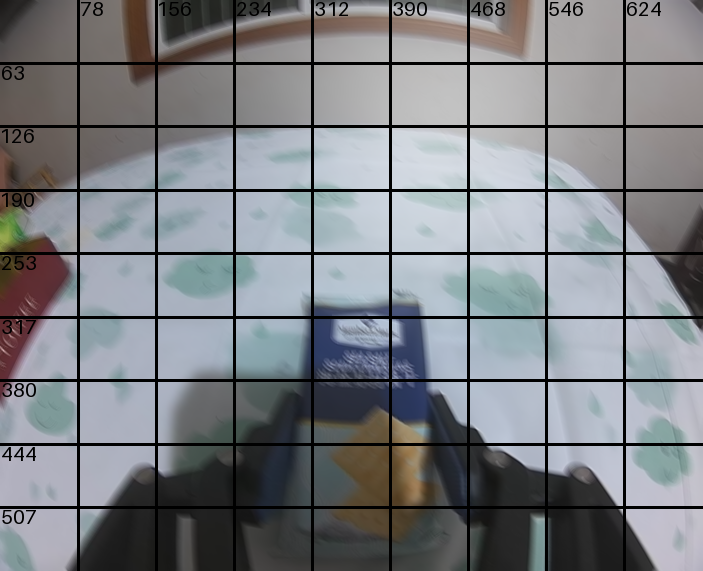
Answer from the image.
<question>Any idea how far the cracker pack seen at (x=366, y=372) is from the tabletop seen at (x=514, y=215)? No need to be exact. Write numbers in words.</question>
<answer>two hundred fourteen millimetres</answer>
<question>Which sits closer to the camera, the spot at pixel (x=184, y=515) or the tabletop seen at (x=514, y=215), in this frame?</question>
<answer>the spot at pixel (x=184, y=515)</answer>
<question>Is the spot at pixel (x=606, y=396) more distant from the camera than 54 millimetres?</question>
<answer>yes</answer>
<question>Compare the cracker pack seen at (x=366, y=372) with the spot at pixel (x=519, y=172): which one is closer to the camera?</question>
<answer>the cracker pack seen at (x=366, y=372)</answer>
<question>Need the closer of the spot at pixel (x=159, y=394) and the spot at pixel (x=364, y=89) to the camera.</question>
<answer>the spot at pixel (x=159, y=394)</answer>
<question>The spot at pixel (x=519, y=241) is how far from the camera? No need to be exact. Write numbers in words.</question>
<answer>two hundred twelve millimetres</answer>
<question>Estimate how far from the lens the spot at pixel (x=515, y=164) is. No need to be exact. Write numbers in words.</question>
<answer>three hundred forty-two millimetres</answer>
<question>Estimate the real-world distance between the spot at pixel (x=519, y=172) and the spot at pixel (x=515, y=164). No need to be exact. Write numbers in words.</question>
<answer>twenty-nine millimetres</answer>
